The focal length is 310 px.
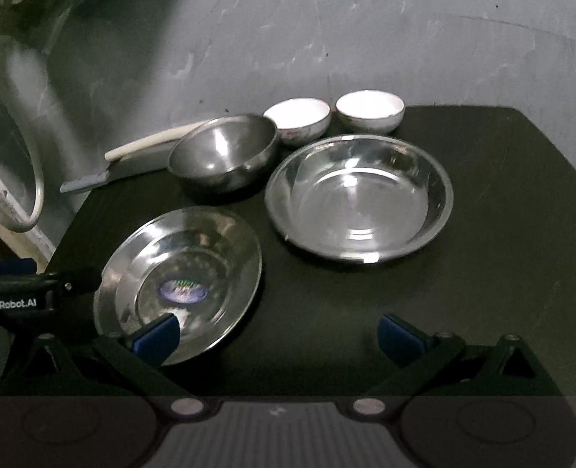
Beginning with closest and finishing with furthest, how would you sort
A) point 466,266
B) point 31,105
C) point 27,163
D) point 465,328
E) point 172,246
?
point 465,328, point 466,266, point 172,246, point 31,105, point 27,163

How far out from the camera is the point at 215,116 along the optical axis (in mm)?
454

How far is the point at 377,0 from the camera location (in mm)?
313

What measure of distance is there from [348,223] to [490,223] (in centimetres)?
13.9

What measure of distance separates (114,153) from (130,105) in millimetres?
92

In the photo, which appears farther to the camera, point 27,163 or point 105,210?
point 27,163

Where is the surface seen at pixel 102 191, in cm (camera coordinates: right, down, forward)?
(-28.8, -6.9, 42.1)

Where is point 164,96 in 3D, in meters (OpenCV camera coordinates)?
(-0.189, -0.215, 0.424)

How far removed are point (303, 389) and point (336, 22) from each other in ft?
1.37

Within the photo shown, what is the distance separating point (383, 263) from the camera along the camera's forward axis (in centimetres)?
24.3

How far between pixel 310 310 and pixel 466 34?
1.424 feet

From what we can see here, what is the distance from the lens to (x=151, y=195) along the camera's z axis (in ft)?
1.24

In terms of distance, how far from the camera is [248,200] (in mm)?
331

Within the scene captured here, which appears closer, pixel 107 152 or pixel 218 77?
pixel 218 77

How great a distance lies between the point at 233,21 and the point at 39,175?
458 millimetres

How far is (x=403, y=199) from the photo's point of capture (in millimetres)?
277

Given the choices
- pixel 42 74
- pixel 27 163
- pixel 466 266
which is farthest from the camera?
pixel 27 163

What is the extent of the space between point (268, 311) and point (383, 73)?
1.201ft

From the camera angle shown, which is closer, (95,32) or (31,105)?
(95,32)

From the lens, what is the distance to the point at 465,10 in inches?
11.77

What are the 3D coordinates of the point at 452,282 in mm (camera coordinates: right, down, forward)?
(129, 37, 218)

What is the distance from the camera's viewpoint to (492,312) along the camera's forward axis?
0.19m

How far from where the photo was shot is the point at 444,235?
0.822ft
